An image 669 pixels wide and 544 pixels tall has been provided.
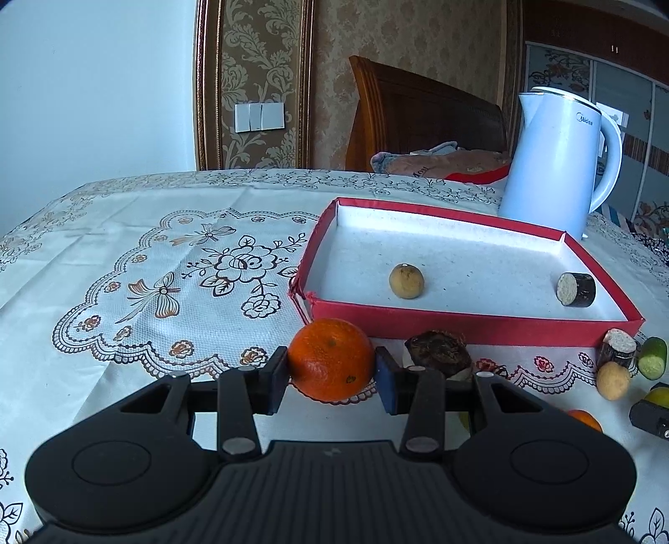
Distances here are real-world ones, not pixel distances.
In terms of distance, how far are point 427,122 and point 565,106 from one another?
47.27 inches

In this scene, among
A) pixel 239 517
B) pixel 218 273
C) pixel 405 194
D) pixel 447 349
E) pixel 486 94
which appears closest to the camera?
pixel 239 517

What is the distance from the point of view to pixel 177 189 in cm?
48.8

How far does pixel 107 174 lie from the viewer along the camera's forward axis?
2.357ft

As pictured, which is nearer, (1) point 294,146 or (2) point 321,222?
(2) point 321,222

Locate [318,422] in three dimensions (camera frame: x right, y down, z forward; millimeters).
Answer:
(-7, 78, 158)

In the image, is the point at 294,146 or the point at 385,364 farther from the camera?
the point at 294,146

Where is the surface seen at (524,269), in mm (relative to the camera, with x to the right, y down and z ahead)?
(219, -10, 306)

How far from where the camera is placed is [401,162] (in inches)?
42.81

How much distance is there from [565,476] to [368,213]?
33.9 centimetres

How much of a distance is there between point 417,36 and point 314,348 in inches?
68.38

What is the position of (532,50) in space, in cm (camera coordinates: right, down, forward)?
(228.7, -258.9, 226.1)

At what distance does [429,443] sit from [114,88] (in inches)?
39.78

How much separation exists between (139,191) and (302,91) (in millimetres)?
702

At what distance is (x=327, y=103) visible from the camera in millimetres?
1079

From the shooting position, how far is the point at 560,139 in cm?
31.5

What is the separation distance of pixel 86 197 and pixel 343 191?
0.523 meters

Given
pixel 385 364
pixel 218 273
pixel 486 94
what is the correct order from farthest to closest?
pixel 486 94 > pixel 218 273 > pixel 385 364

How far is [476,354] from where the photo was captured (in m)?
0.203

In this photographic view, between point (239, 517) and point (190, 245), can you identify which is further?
point (190, 245)

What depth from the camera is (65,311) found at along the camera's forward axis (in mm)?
209

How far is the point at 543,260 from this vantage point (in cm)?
32.8

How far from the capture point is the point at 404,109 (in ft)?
4.014
